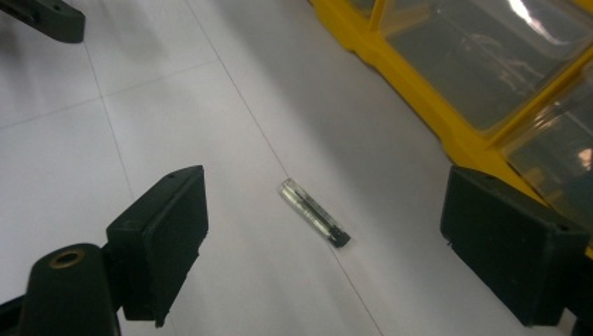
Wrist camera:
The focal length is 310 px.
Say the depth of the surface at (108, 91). Its depth is about 22.6 centimetres.
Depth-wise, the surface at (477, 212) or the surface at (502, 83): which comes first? The surface at (477, 212) is the nearer one.
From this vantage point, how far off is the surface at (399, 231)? Close to 18.5 centimetres.
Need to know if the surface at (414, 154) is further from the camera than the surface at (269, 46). No
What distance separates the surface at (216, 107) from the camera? The depth is 22.4 centimetres.
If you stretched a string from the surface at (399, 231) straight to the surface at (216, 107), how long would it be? 15.3 centimetres or so.
